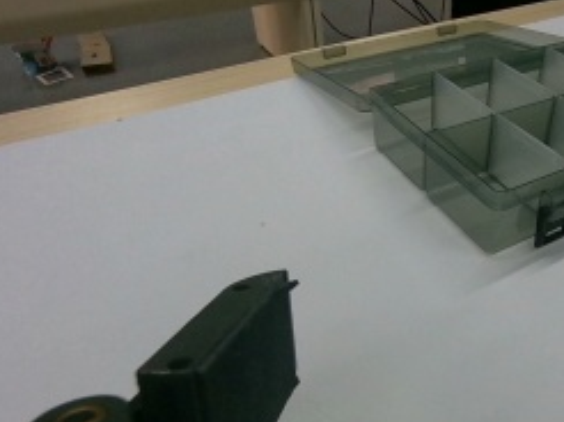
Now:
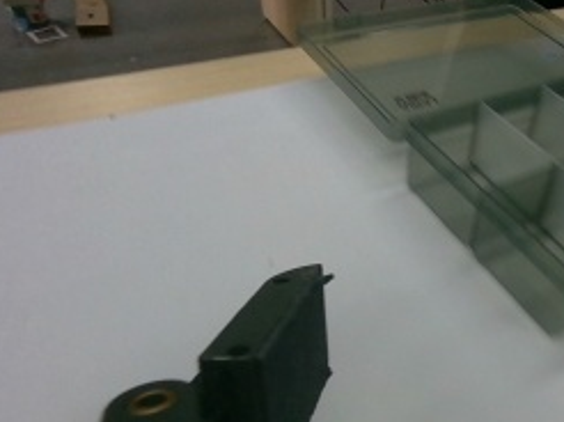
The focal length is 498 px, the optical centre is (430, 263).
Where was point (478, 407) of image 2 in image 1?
[431, 312]
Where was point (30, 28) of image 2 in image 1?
[39, 72]
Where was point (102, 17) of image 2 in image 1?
[104, 56]
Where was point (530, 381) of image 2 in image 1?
[478, 292]
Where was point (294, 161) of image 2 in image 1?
[275, 137]
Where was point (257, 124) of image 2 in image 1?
[243, 111]
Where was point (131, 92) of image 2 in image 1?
[132, 96]
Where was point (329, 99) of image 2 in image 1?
[306, 88]
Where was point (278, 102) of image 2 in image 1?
[261, 92]
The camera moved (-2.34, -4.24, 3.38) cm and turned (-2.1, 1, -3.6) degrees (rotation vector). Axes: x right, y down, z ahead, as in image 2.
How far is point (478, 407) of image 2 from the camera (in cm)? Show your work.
In image 1: (431, 312)
Lens distortion: small
Without the rotation = (431, 312) rotated by (2.1, -1, 3.6) degrees = (420, 293)
Shift in y = 293 - 407 = -114 px
Pixels from centre = 293 - 263 = 30 px
Depth = (focal length * move down - pixels from centre * move ahead) / shift = (498 * (-4.24) - 30 * 3.38) / (-114) = (-2111.52 - 101.4) / (-114) = -2212.92 / (-114) = 19.4 cm
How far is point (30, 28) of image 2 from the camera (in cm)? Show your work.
In image 1: (39, 72)
Lens distortion: small
Without the rotation = (39, 72) rotated by (2.1, -1, 3.6) degrees = (32, 23)
Shift in y = 23 - 28 = -5 px, too small to triangulate
Depth by eye ≈ 175.9 cm
